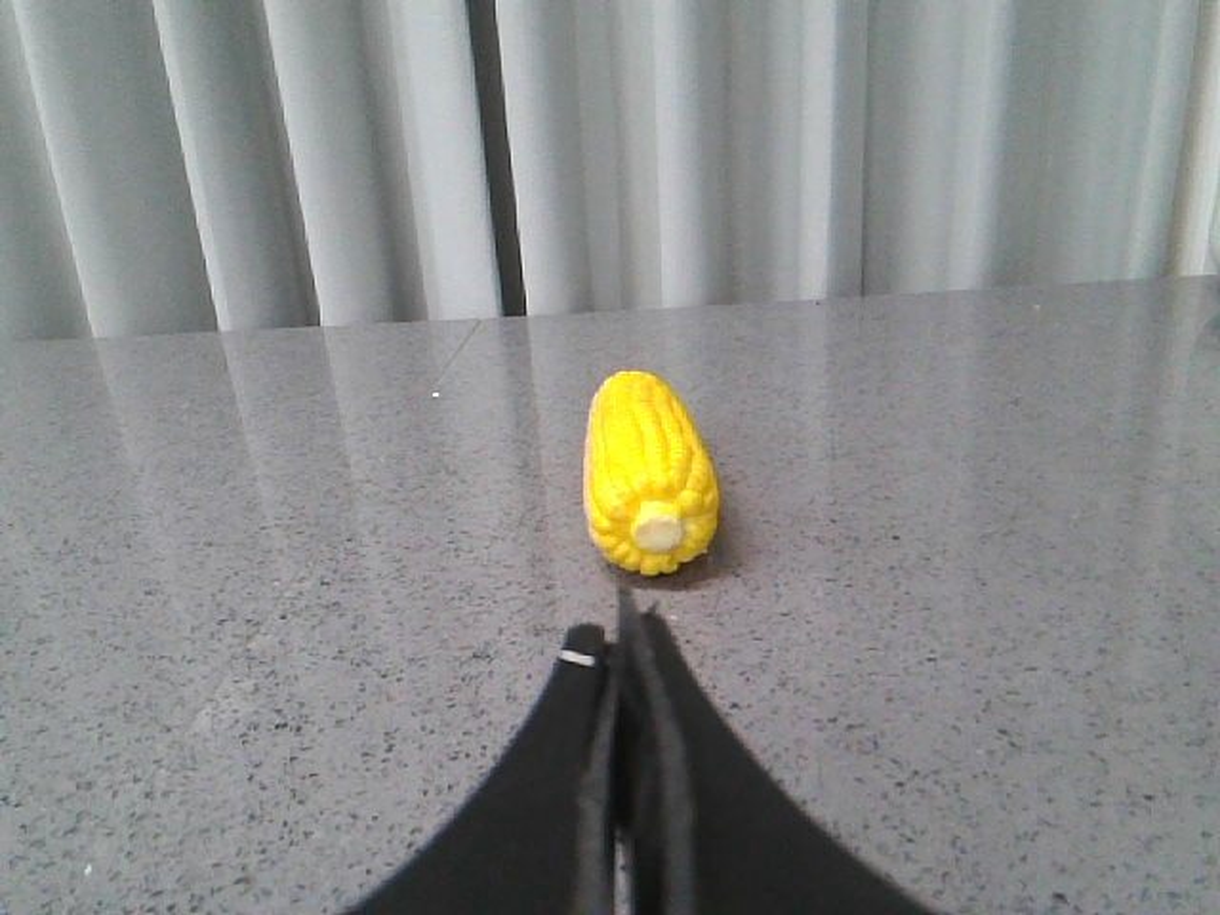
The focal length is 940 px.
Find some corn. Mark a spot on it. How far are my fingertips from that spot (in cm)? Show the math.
Where the fingertips would meet: at (628, 693), depth ≈ 11.7 cm
Corn: at (650, 475), depth ≈ 33.7 cm
Ahead = object depth - fingertip depth = 33.7 - 11.7 = 22.0 cm
Right of the fingertips ≈ 1.4 cm
Down from the fingertips ≈ -1.7 cm
Total distance = √(ahead² + right² + down²) = √(22.0² + 1.4² + (-1.7)²) = 22.1 cm
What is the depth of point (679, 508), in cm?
33.4
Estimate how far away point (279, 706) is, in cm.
29.4
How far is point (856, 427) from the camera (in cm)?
48.5
